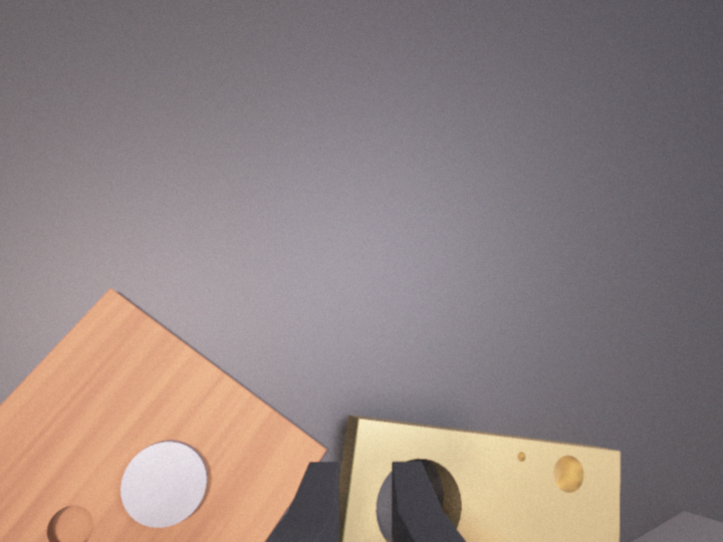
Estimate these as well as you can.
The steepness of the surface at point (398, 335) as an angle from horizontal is 0 degrees.
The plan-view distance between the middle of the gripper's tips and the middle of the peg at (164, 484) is 6.1 cm.
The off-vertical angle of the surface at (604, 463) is 90 degrees.
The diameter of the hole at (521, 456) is 0.5 cm.
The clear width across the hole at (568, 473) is 2.0 cm.
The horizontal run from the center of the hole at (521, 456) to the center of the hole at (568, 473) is 3.1 cm.
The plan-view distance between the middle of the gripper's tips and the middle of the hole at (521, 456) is 12.7 cm.
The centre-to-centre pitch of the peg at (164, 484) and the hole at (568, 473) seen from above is 21.2 cm.
